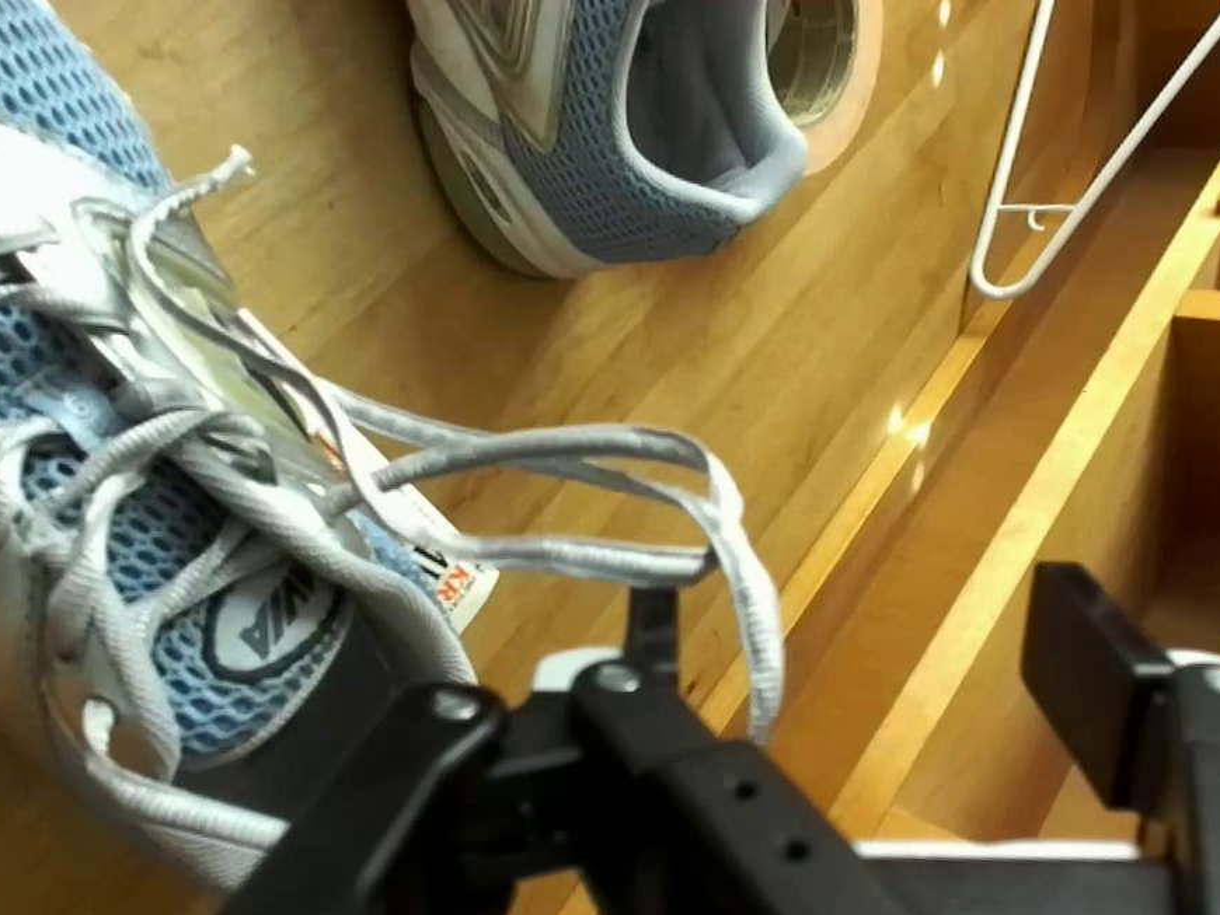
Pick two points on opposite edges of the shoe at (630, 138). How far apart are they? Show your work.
True span ≈ 12.0 cm
Edge pixels: (425, 138), (802, 138)
Span in pixels = 802 − 425 = 377 px
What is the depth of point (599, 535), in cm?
44.1
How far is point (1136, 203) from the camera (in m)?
0.722
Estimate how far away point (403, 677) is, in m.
0.204
